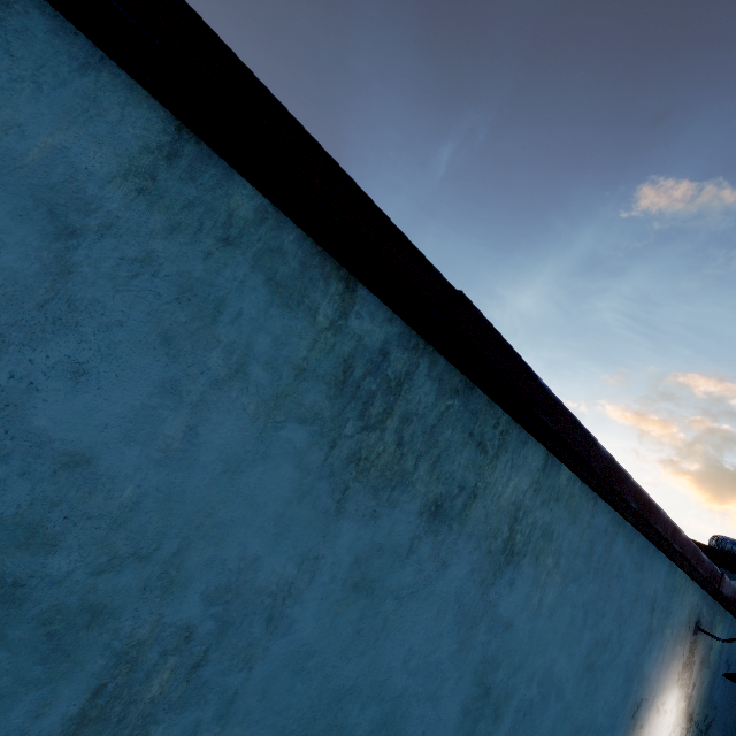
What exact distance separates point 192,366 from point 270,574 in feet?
2.89

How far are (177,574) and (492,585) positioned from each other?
5.80ft

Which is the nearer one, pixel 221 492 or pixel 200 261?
pixel 200 261

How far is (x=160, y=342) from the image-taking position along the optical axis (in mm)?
1207

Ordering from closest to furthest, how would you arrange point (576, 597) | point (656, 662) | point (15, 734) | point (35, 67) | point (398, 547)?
point (35, 67) → point (15, 734) → point (398, 547) → point (576, 597) → point (656, 662)

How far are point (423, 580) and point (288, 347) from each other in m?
1.40

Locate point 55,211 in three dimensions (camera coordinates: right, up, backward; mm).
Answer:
(-890, 447, -1049)

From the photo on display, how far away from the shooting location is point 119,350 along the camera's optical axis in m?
1.15

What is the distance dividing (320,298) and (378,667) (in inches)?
70.2

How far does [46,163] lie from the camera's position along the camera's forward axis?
103 centimetres

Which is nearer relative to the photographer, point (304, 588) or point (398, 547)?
point (304, 588)

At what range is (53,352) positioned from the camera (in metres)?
1.07

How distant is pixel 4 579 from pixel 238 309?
103 cm

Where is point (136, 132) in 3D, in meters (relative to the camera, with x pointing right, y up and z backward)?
(-0.71, 0.72, -1.13)

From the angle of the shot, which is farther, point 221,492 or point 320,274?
point 320,274

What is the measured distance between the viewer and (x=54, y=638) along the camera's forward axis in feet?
3.70

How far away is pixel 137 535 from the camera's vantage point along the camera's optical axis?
122 centimetres

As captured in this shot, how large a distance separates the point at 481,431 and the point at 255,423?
1237mm

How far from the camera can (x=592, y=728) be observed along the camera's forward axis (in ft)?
9.83

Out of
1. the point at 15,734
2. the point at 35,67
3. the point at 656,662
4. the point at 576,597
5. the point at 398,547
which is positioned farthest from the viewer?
the point at 656,662

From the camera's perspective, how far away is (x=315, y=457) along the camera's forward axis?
60.2 inches

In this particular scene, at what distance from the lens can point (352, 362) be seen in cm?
158

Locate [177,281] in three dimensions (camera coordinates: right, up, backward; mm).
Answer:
(-630, 288, -1219)
